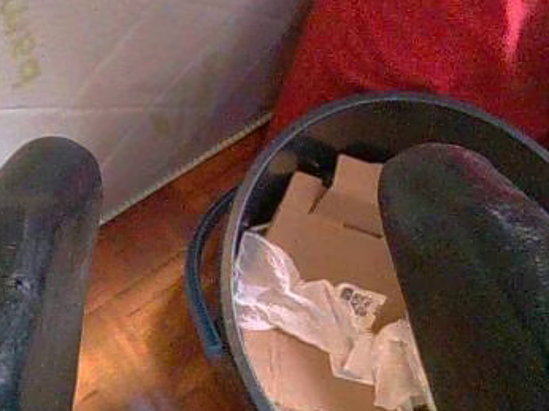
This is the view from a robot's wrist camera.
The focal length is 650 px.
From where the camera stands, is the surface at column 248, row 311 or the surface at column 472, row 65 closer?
The surface at column 472, row 65 is closest.
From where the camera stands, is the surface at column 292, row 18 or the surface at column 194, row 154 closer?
The surface at column 292, row 18 is closest.
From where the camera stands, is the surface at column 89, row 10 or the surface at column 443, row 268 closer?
The surface at column 443, row 268 is closest.
